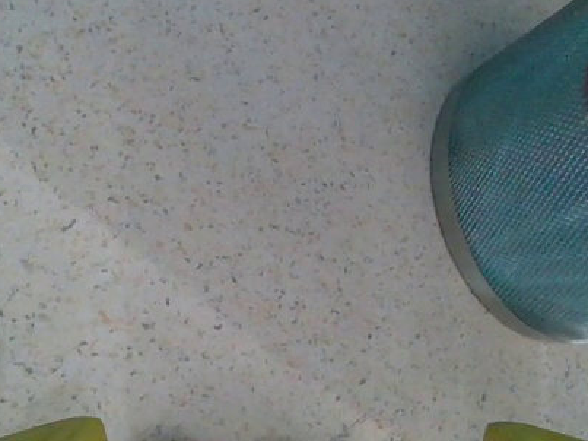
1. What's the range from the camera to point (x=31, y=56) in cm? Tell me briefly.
The camera is separated from point (x=31, y=56) by 26.8 cm.
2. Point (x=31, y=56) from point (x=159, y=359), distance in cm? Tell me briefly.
From point (x=31, y=56) to point (x=159, y=359) it is 15.6 cm.
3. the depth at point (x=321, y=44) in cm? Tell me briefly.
The distance between the lens and point (x=321, y=44) is 35.8 cm.
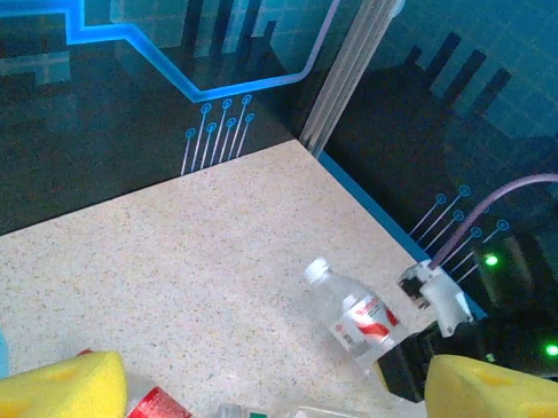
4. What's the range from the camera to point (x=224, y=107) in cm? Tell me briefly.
The camera is separated from point (x=224, y=107) by 64.2 cm.
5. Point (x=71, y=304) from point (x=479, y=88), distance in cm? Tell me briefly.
From point (x=71, y=304) to point (x=479, y=88) it is 59.5 cm.
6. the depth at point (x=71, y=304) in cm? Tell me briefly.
The distance between the lens and point (x=71, y=304) is 50.8 cm.
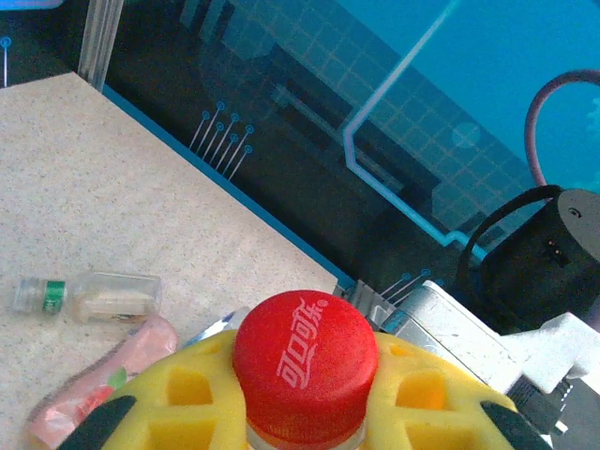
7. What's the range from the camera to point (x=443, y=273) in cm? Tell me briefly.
The camera is separated from point (x=443, y=273) by 74.4 cm.
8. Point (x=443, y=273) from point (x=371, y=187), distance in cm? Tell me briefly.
From point (x=443, y=273) to point (x=371, y=187) it is 23.6 cm.
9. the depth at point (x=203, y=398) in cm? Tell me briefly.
The distance between the lens and point (x=203, y=398) is 6.2 cm.
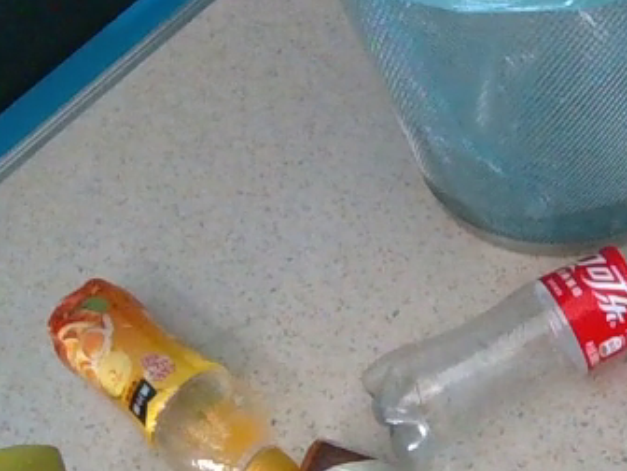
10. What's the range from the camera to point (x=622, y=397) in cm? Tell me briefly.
The camera is separated from point (x=622, y=397) by 40.8 cm.
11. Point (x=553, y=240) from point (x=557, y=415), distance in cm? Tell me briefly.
From point (x=553, y=240) to point (x=557, y=415) it is 10.9 cm.
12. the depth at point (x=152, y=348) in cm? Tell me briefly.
The distance between the lens and point (x=152, y=348) is 47.1 cm.
